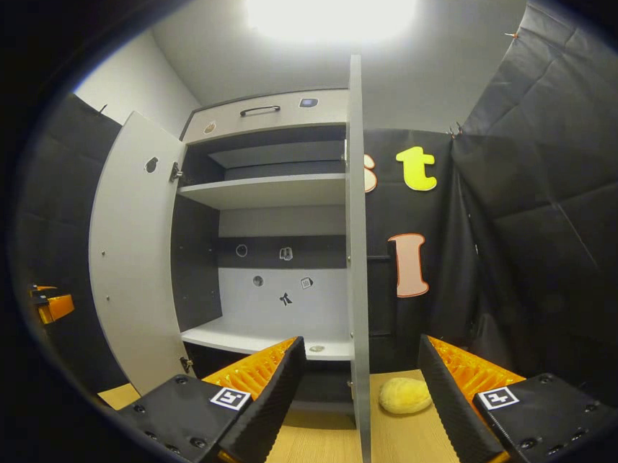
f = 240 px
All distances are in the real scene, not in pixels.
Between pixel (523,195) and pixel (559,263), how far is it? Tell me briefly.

The distance from pixel (559,263) to pixel (523,195) is 26.0 cm.

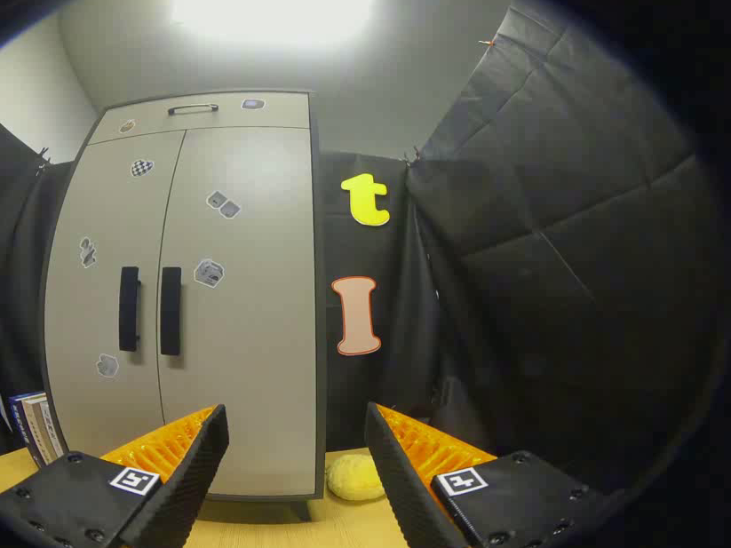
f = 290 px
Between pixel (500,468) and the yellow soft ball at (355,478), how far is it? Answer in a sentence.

The distance from the yellow soft ball at (355,478) to pixel (500,468) is 66.4 cm.

